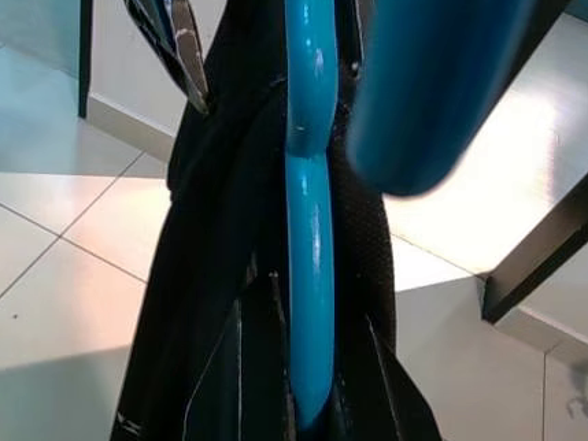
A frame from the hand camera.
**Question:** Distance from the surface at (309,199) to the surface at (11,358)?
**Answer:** 1030 mm.

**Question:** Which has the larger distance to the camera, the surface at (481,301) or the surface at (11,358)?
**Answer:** The surface at (481,301).

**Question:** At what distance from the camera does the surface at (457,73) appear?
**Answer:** 75 mm.

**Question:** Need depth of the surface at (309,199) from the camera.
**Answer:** 77 mm.

